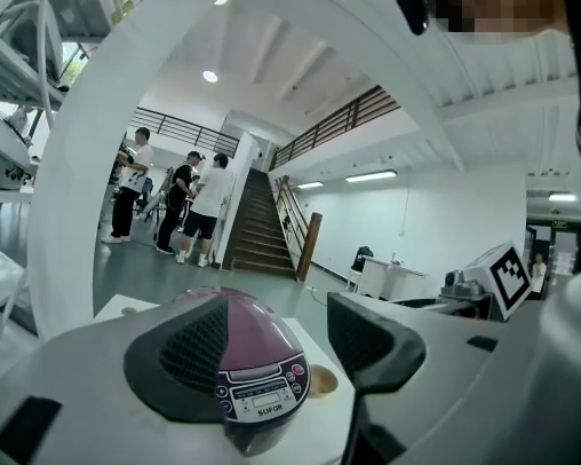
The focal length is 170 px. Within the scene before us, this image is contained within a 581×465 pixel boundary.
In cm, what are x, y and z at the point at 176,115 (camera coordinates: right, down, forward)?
(-421.4, -428.1, 471.8)

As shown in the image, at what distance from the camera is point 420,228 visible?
2.592 metres

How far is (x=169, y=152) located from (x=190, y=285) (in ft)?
18.260

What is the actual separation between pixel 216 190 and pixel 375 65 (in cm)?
236.7

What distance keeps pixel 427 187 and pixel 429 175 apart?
0.221 meters

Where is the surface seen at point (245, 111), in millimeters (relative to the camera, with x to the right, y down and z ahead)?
(-1800, -4879, 5815)

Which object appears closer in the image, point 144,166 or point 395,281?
point 144,166

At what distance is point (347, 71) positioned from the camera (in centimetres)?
397.8

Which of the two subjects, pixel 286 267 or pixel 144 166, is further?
pixel 286 267

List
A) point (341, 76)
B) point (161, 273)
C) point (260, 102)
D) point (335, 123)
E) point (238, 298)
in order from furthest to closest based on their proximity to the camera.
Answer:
point (260, 102), point (341, 76), point (335, 123), point (161, 273), point (238, 298)

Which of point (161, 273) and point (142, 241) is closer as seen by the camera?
point (161, 273)

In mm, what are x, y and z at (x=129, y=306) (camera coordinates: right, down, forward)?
(-581, 292, 469)

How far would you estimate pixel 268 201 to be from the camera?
4793 mm

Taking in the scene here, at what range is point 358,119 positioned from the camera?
2742 millimetres

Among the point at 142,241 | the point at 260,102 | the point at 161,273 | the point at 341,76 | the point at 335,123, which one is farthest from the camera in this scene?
the point at 260,102

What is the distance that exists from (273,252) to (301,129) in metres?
6.147

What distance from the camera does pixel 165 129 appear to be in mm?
4671

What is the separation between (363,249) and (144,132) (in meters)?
4.253

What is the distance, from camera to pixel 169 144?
4.749 m

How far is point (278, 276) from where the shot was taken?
9.887 feet

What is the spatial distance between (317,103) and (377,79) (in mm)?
6324

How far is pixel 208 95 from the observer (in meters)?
5.030

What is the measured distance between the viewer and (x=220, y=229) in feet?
8.654
